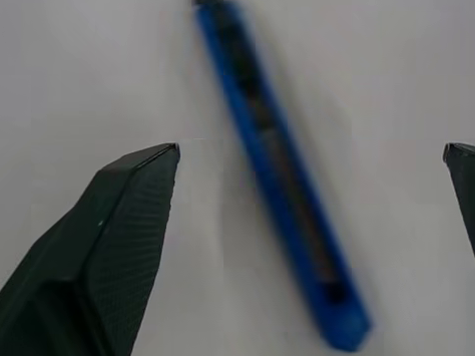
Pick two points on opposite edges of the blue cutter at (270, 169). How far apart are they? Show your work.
True size ≈ 1.6 cm
Opposite edges: (254, 177), (300, 157)
Size in pixels = √((300 - 254)² + (177 - 157)²) = 50 px
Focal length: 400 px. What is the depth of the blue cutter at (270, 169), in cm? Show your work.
Distance = focal length × true size / size in pixels = 400 × 1.6 / 50 = 12.8 cm
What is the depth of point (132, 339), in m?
0.07
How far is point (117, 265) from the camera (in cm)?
6.6
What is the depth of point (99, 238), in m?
0.06
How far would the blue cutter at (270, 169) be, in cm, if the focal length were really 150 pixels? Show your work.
Distance = focal length × true size / size in pixels = 150 × 1.6 / 50 = 4.8 cm
